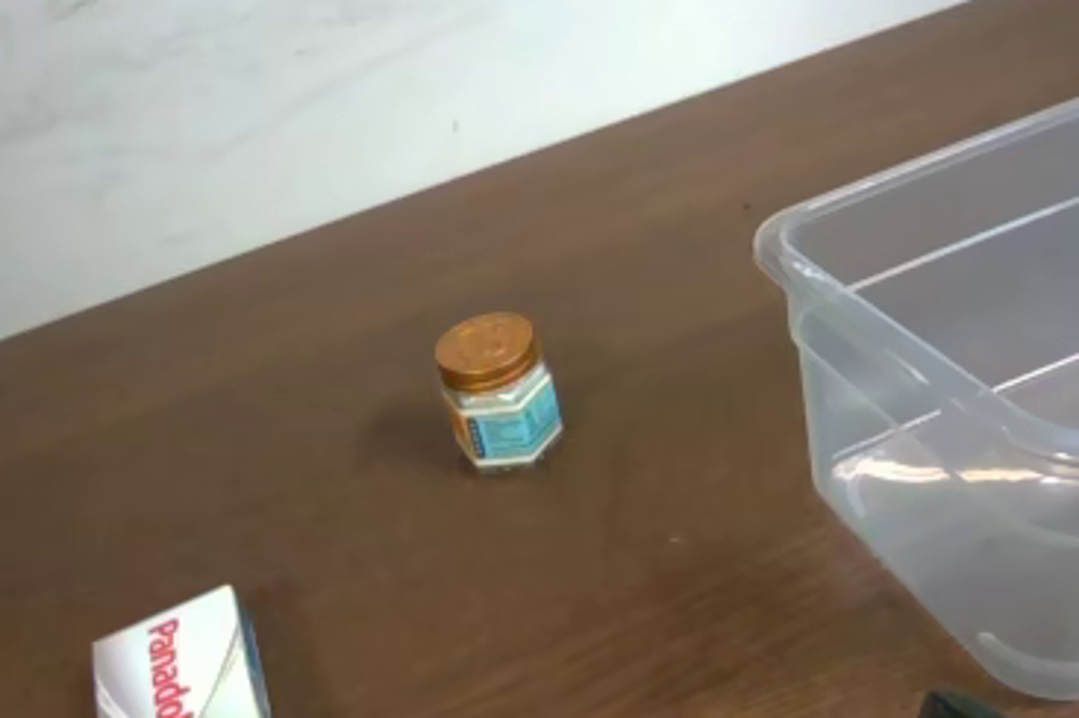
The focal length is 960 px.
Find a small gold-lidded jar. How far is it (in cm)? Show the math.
Position in the image: (498, 384)
Edges: (477, 320), (522, 466)
Apparent size = sqrt((522 - 477)**2 + (466 - 320)**2) = 153 px
True size ~ 6.0 cm
Depth = focal length * true size / apparent size = 960 * 6.0 / 153 = 37.6 cm
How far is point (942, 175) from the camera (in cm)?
29.0
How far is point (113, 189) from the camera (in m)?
0.581
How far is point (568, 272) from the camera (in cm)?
49.3
